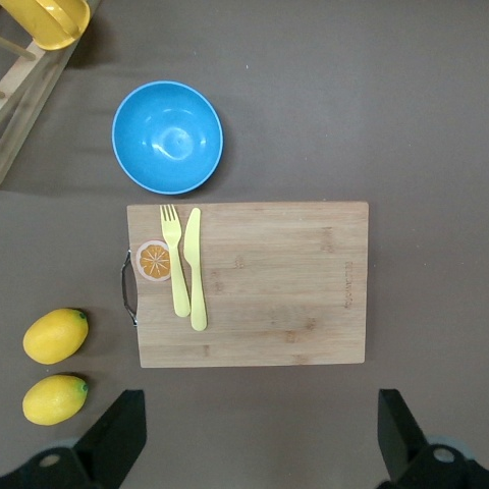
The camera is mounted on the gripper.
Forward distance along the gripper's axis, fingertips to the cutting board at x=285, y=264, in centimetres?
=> ~39.0 cm.
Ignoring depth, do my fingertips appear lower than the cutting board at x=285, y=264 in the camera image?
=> Yes.
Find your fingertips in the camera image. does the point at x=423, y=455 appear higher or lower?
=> Lower.
